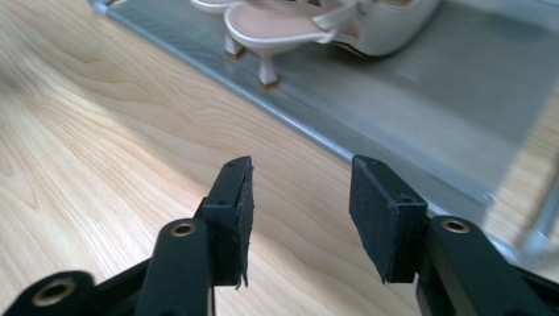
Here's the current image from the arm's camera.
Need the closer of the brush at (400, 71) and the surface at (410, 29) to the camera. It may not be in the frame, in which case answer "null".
null
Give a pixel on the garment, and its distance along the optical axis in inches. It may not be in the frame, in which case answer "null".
null
